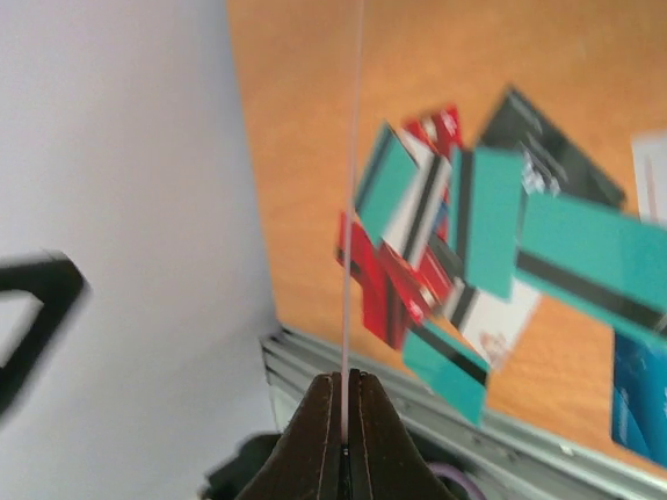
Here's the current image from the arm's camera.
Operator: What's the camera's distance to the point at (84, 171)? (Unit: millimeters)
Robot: 565 millimeters.
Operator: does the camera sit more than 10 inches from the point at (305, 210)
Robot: Yes.
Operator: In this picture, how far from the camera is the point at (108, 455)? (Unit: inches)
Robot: 23.1 inches.
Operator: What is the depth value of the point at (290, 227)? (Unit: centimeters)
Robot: 52.3 centimeters.
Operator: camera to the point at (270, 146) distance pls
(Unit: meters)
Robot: 0.526 meters.
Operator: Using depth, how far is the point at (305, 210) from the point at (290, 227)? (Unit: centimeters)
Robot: 5.0 centimeters.
